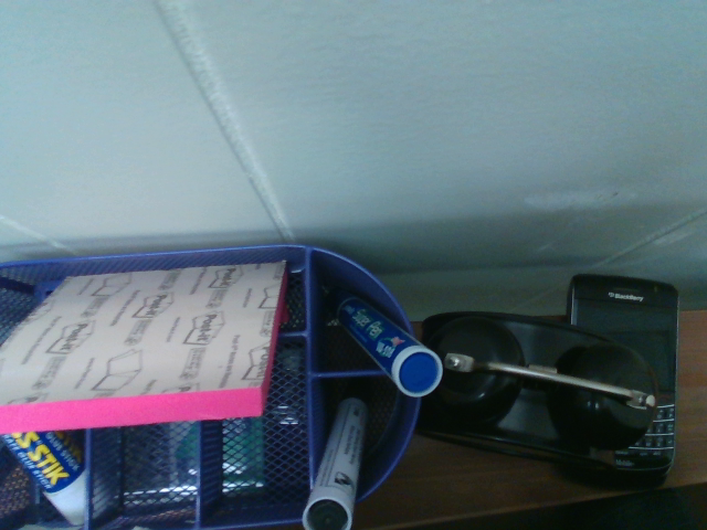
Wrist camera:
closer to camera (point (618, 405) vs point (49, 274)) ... Point (618, 405).
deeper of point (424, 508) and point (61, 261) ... Point (424, 508).
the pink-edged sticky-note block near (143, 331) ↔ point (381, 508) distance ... 0.17 m.
